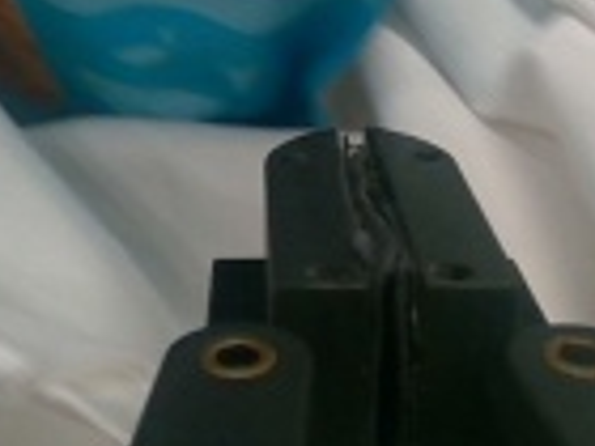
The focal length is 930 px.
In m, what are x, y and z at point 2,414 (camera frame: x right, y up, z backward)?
(-0.049, -0.031, -0.153)

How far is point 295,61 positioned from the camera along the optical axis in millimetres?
174

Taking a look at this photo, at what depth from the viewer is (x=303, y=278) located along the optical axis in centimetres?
8.0

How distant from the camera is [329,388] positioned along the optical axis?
0.265 ft

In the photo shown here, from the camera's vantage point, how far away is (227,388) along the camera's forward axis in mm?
69

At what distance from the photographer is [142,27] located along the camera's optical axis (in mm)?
169

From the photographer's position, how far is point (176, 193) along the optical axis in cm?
18.2

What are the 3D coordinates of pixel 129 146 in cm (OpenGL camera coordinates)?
(-3.4, 1.5, -18.3)

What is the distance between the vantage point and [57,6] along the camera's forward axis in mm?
173

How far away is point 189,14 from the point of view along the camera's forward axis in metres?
0.165

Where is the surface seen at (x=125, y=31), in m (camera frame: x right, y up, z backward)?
(-0.032, 0.036, -0.171)

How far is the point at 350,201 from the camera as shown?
93 millimetres
